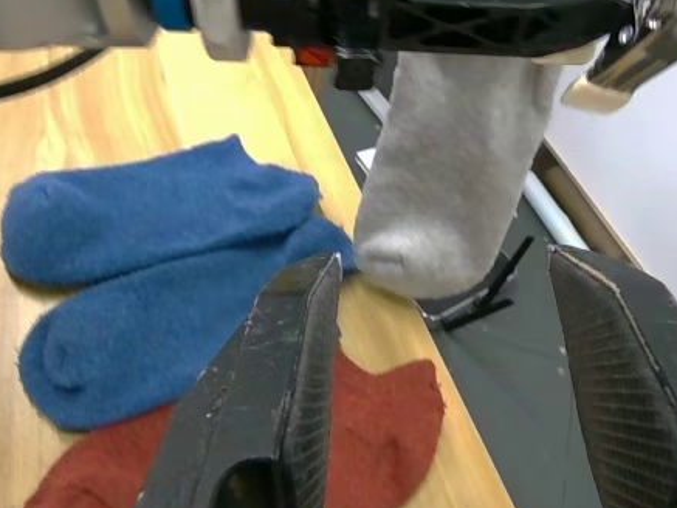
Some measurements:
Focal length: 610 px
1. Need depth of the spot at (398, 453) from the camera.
11.4in.
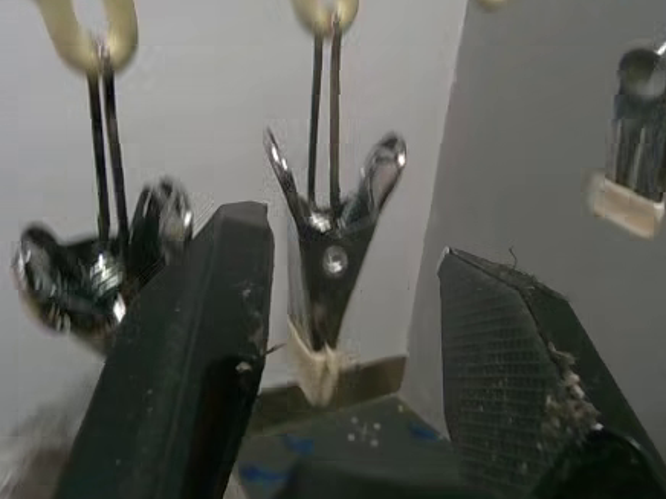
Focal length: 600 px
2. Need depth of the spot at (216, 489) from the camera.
2.8in.
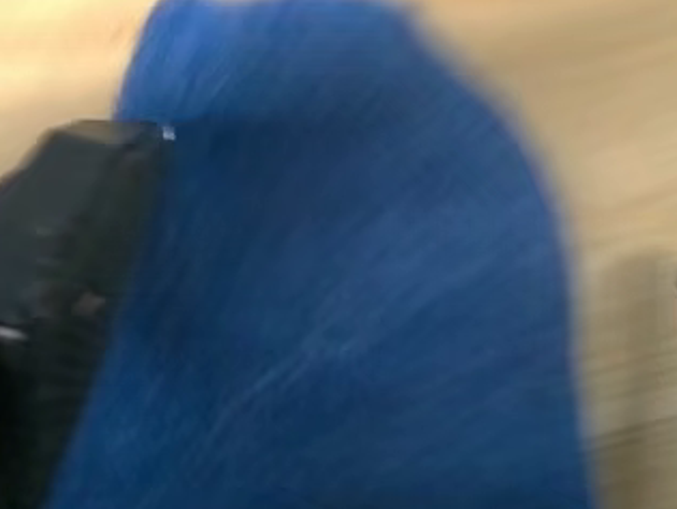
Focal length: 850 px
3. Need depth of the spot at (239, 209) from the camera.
4.3in.
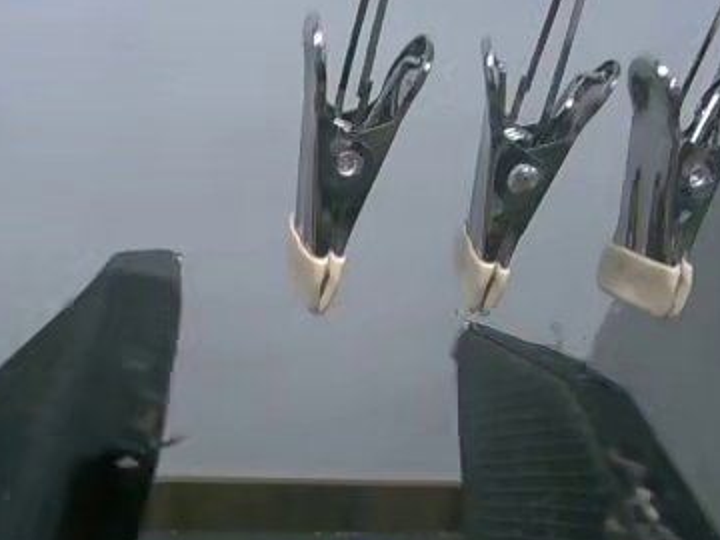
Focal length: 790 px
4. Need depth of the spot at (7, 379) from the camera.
2.9in.
